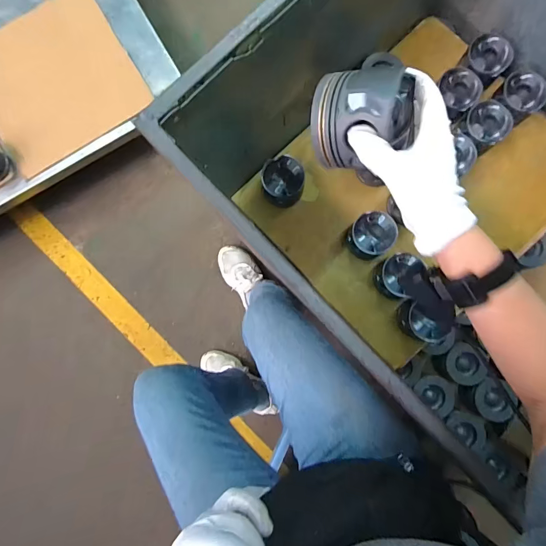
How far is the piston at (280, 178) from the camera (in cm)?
76.6
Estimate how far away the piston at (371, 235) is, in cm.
74.5
